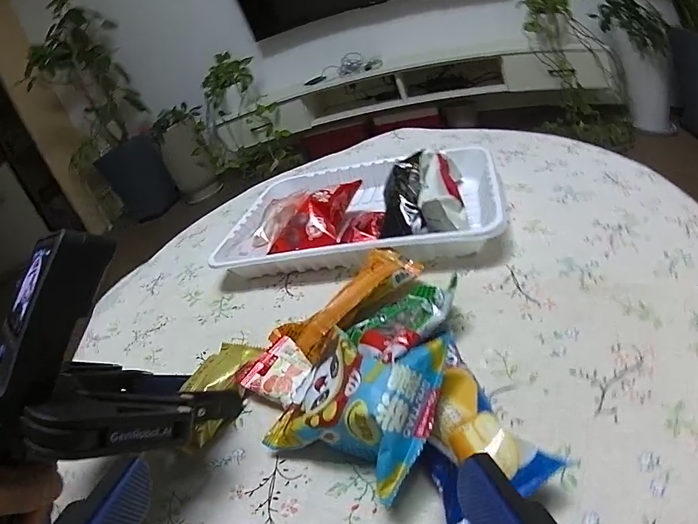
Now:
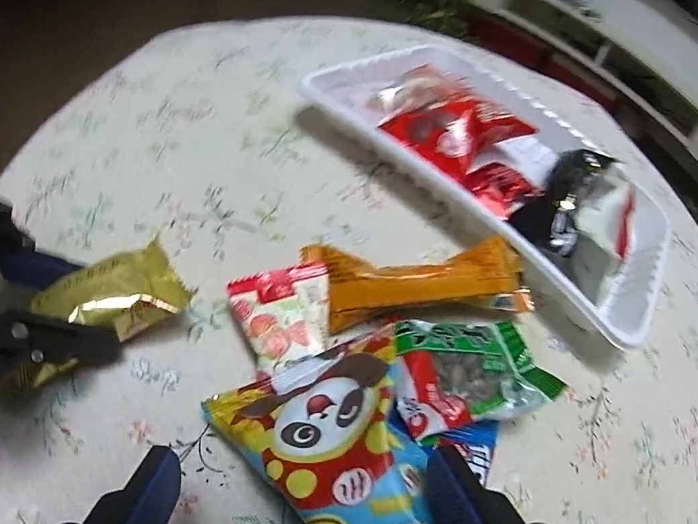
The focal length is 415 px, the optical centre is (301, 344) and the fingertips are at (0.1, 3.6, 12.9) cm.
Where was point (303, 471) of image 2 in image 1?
[328, 406]
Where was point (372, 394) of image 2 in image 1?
[338, 348]
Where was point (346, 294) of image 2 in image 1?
[307, 338]
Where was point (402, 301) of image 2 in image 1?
[339, 317]
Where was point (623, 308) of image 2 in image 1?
[484, 217]
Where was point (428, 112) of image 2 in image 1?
[291, 224]
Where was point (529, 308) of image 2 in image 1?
[423, 269]
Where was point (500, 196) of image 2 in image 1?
[367, 232]
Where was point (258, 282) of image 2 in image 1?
[254, 366]
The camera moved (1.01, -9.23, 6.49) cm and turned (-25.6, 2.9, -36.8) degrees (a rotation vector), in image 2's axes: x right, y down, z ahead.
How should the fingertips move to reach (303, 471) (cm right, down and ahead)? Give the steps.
Same point in image 1: (328, 406)
Lens distortion: small
Without the rotation = (328, 406) rotated by (25.6, -2.9, 36.8) degrees = (324, 227)
Parallax in y = 227 - 471 = -244 px
Pixels from centre = 227 - 344 = -117 px
Depth = (focal length * move down - pixels from centre * move ahead) / parallax = (415 * (-9.23) - (-117) * 6.49) / (-244) = (-3830.45 - (-759.33)) / (-244) = -3071.12 / (-244) = 12.6 cm
Right of the camera ~ 0.0 cm
Down from the camera ~ 4.0 cm
Offset = (right, down, depth) - fingertips = (0.0, 4.0, 12.6) - (0.1, 3.6, 12.9) = (-0.1, 0.4, -0.3) cm
Between the fingers? yes
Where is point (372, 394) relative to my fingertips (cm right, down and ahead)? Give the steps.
Same point in image 1: (338, 348)
Lens distortion: small
Without the rotation = (338, 348) rotated by (25.6, -2.9, 36.8) degrees = (371, 182)
Parallax in y = 182 - 394 = -212 px
Pixels from centre = 182 - 344 = -162 px
Depth = (focal length * move down - pixels from centre * move ahead) / parallax = (415 * (-9.23) - (-162) * 6.49) / (-212) = (-3830.45 - (-1051.38)) / (-212) = -2779.07 / (-212) = 13.1 cm
Right of the camera = (x - centre x) * depth / focal length = (372 - 301) * 13.1 / 415 = 2.2 cm
Down from the camera = (y - centre y) * depth / focal length = (394 - 344) * 13.1 / 415 = 1.6 cm
Offset = (right, down, depth) - fingertips = (2.2, 1.6, 13.1) - (0.1, 3.6, 12.9) = (2.1, -2.0, 0.2) cm
Between the fingers? no
